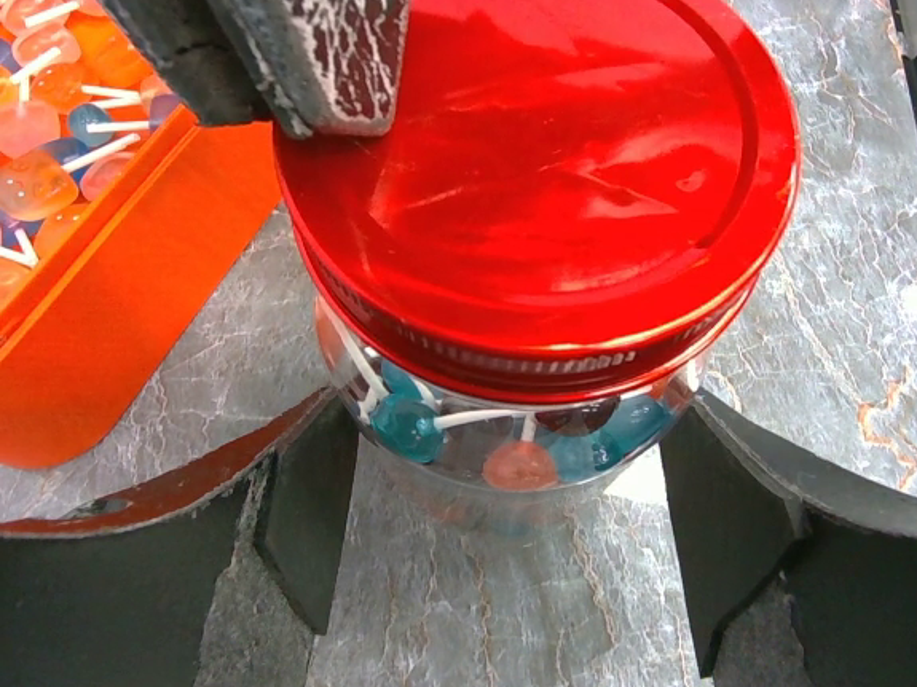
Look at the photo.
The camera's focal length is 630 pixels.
**Question:** What is the distance that the fingertips are from the orange tray near (98, 316), in centimetres? Digits only.
**Answer:** 11.3

**Question:** Q: lateral offset of the red lid near (571, 201) from the end effector's fingertips. Report lengths in centimetres. Digits only. Positive means left.
**Answer:** -0.7

